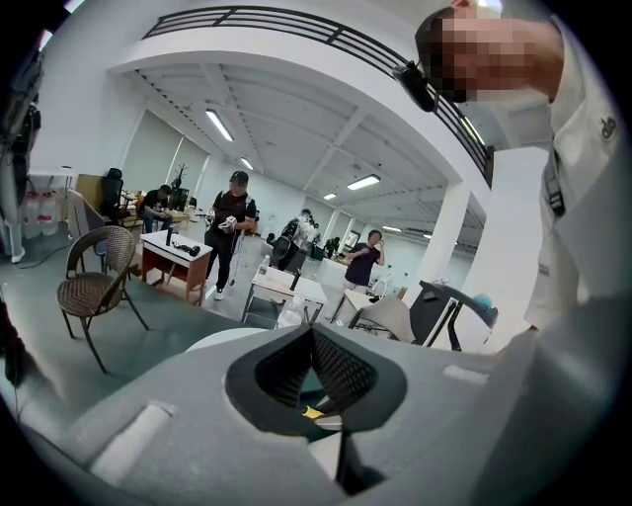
How much deeper does the point at (284, 202) sit in the image than the point at (249, 265) in meters?
1.6

Which is closer: the point at (426, 193), the point at (290, 310)?
point at (290, 310)

Which is closer: the point at (431, 216), the point at (381, 178)?
point at (381, 178)

distance camera the point at (303, 156)
Answer in meters.
3.3

